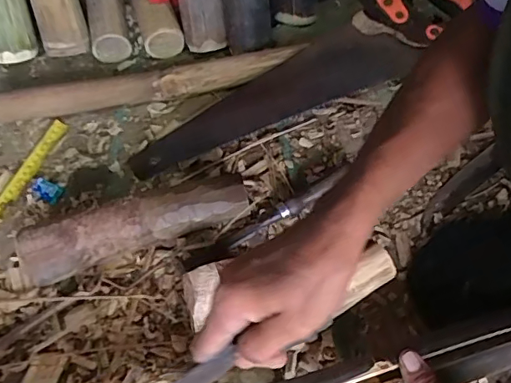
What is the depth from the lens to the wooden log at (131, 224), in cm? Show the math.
Opposite edges: (18, 264), (246, 188)
Real span across the view ≈ 27.8 cm
Span in pixels = sqrt((246 - 18)^2 + (264 - 188)^2) = 240 px
Focal length ≈ 500 px
Distance from the camera = focal length * real span / span in pixels = 500 * 27.8 / 240 = 57.9 cm
